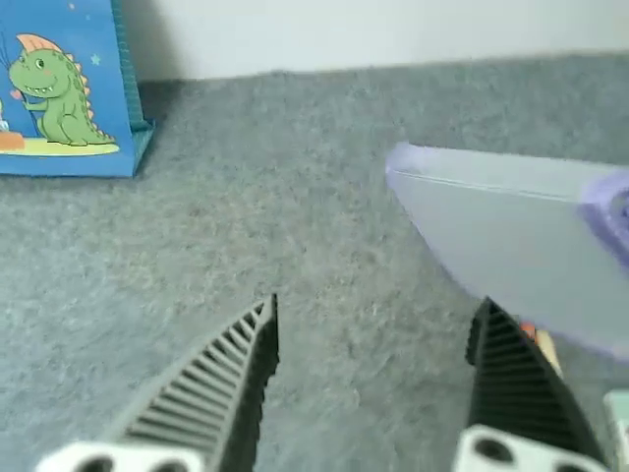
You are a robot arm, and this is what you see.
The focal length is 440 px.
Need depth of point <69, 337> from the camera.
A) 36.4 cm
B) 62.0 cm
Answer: A
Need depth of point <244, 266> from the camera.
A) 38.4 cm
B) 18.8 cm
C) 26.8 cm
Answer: A
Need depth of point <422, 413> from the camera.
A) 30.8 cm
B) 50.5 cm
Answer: A
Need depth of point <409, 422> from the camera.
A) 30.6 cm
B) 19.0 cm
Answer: A
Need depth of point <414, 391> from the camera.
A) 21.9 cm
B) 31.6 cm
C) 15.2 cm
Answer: B
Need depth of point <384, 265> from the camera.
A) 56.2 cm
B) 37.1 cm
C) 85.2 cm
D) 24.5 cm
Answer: B
